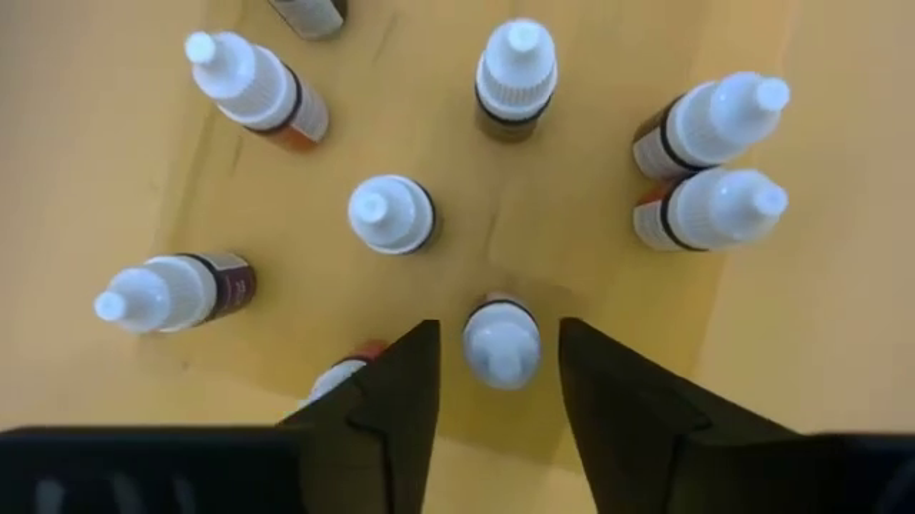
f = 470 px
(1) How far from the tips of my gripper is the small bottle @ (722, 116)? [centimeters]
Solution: Around 6.6 cm
